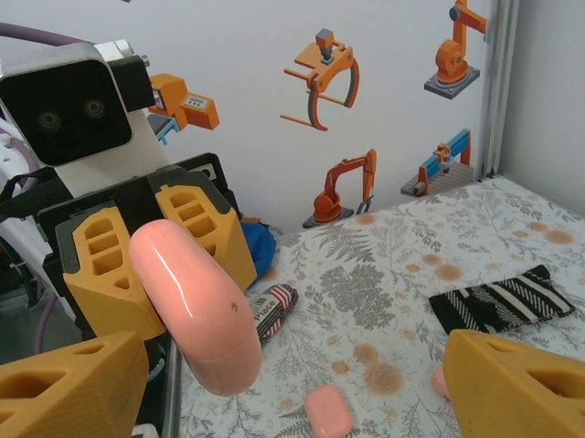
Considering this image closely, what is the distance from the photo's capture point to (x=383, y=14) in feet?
2.157

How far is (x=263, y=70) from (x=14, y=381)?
0.665m

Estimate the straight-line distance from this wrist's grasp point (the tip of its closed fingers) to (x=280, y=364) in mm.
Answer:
427

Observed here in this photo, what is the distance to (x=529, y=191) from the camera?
725mm

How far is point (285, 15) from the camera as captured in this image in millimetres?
626

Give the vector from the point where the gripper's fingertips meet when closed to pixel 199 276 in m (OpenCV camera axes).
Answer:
(-0.026, -0.018, 0.006)

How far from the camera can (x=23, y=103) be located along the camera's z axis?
0.461 ft

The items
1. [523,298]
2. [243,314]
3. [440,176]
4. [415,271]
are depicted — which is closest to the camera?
[243,314]

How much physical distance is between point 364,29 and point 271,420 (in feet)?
2.153

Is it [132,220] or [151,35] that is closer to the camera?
[132,220]

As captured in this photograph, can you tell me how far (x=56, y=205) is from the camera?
173mm

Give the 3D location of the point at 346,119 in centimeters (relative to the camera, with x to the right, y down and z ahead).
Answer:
(11.0, -20.5, 74.1)

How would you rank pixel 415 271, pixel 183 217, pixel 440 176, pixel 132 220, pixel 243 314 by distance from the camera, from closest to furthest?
pixel 243 314 → pixel 183 217 → pixel 132 220 → pixel 415 271 → pixel 440 176

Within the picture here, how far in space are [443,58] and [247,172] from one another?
0.460 metres

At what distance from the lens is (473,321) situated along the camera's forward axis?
48.0cm

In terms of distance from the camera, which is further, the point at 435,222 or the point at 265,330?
the point at 435,222

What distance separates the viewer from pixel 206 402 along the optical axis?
1.496 feet

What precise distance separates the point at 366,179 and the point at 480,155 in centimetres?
28.9

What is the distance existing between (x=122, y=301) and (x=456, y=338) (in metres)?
0.104

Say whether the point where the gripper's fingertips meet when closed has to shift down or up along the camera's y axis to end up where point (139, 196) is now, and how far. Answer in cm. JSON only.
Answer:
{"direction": "up", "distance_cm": 4.5}

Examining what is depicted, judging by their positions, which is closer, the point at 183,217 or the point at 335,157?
the point at 183,217

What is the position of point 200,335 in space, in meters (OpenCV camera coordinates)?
(-0.024, 0.030, 0.092)

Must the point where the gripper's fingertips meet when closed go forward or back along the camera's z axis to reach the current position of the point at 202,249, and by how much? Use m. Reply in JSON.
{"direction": "forward", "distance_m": 0.021}

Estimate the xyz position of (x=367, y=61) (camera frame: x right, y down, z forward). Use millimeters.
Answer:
(144, -304, 694)

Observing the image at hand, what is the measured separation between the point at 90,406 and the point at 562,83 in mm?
857

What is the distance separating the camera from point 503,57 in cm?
72.7

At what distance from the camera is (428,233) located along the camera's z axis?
0.671 m
